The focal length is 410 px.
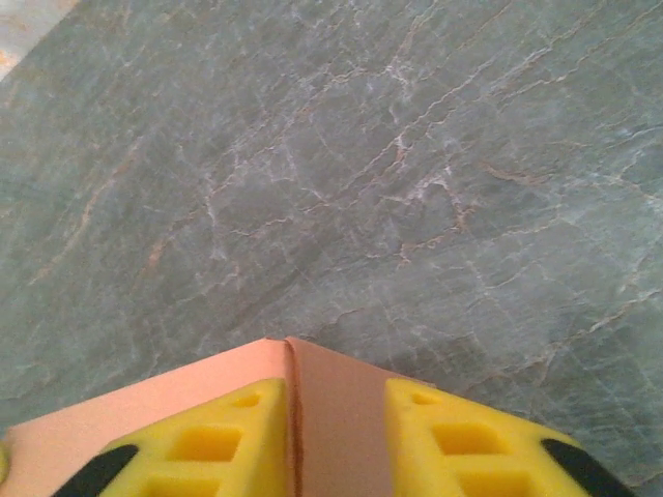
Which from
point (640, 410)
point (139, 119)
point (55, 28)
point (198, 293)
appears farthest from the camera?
point (55, 28)

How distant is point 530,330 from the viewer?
162mm

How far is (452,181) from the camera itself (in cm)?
19.1

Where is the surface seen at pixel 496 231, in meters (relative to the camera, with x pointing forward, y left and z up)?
(0.176, -0.070, 0.006)

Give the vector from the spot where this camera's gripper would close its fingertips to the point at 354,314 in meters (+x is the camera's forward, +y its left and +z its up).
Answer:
(0.110, -0.009, 0.000)

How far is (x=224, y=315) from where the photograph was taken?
0.816ft

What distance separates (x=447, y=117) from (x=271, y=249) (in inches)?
4.73

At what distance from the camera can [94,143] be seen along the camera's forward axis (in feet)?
1.223

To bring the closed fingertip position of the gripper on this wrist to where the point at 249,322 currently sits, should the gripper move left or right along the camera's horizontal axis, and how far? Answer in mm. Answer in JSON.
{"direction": "left", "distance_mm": 51}

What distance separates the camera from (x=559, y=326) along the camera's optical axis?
15.7 cm

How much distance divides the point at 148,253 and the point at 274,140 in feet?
0.429

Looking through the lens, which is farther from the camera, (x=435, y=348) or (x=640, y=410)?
(x=435, y=348)

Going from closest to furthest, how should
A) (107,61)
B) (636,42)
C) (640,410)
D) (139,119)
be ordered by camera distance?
(640,410)
(636,42)
(139,119)
(107,61)

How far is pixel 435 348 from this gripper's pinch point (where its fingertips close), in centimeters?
9.8

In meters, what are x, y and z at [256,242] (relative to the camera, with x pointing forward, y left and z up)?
(0.247, 0.048, 0.001)

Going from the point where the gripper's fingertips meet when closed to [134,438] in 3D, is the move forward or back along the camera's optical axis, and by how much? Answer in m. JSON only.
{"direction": "back", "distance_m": 0.027}

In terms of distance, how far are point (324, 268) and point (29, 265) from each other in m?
0.342

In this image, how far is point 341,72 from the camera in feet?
0.783

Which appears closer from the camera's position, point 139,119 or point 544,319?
point 544,319

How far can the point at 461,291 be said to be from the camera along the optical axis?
179 millimetres

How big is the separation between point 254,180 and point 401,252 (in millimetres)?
113

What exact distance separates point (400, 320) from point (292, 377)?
9.5cm

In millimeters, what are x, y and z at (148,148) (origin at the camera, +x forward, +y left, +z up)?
(326, 151, 78)

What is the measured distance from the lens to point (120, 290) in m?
0.308

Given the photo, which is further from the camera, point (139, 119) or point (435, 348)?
point (139, 119)

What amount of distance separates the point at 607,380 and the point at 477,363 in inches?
1.82

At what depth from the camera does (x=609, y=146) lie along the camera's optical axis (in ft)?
0.527
